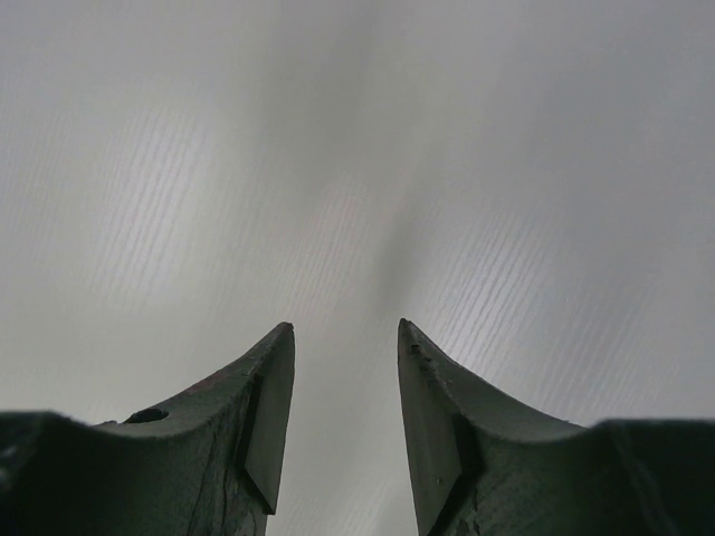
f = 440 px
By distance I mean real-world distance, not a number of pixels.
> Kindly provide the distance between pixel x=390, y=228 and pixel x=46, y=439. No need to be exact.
218 millimetres
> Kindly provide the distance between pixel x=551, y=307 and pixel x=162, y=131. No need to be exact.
241 millimetres
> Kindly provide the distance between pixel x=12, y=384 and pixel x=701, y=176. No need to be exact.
432 millimetres
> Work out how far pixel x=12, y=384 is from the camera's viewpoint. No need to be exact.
291 millimetres
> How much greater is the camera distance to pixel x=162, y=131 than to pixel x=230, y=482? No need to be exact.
178 millimetres
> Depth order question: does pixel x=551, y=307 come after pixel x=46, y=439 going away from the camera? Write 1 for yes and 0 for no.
1
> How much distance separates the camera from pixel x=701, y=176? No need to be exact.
221 millimetres
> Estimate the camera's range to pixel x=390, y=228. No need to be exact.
244 millimetres
